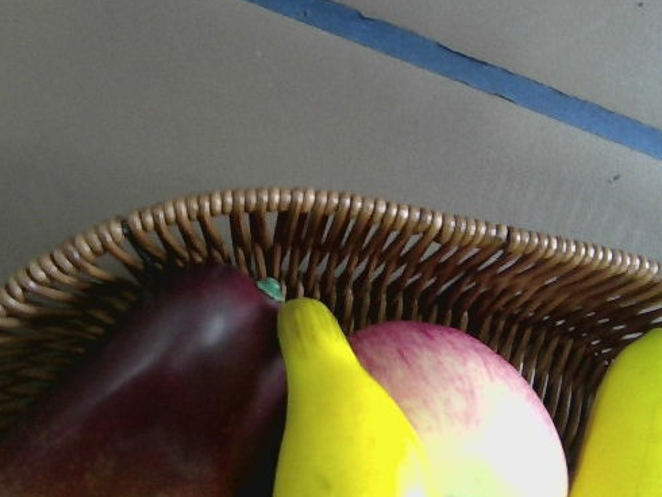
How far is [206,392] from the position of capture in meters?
0.161

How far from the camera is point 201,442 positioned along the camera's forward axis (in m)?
0.162

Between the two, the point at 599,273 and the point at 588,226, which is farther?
the point at 588,226

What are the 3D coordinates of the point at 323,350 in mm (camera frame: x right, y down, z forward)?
(-2, 24, 149)

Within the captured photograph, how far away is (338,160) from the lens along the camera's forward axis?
215 mm

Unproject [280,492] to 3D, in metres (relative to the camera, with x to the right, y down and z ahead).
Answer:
(-0.011, 0.050, 0.131)

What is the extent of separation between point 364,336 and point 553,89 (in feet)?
0.368

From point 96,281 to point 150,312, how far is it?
2.3 centimetres

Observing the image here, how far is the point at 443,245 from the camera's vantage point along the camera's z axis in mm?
186

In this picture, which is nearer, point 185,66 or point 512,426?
point 512,426

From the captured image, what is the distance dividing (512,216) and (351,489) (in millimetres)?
139

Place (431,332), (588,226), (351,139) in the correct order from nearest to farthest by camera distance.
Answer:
1. (431,332)
2. (351,139)
3. (588,226)

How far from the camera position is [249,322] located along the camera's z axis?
0.166 metres

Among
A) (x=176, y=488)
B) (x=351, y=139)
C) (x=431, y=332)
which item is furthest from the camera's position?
(x=351, y=139)

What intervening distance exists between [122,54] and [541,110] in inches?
5.72

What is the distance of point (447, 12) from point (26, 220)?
0.516 ft

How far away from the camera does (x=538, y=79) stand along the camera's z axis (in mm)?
223

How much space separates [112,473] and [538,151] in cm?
17.4

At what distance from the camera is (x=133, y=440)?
0.158 metres

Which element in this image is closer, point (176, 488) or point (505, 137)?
point (176, 488)

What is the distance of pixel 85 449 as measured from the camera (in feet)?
0.516

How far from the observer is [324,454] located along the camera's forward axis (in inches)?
5.01

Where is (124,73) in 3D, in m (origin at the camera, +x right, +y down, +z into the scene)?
(-0.066, -0.057, 0.196)
